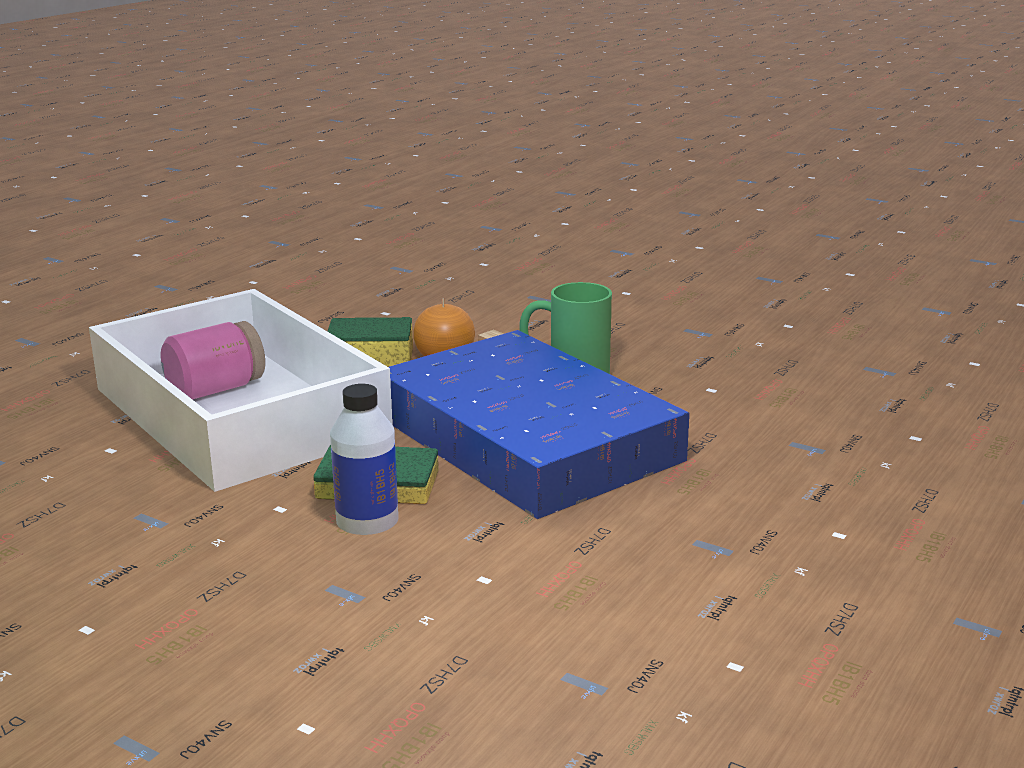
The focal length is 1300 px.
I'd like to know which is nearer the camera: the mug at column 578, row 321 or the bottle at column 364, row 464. the bottle
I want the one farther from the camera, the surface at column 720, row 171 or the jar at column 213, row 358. the surface at column 720, row 171
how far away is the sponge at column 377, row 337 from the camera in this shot ~149 centimeters
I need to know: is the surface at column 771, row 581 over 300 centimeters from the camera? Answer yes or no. no
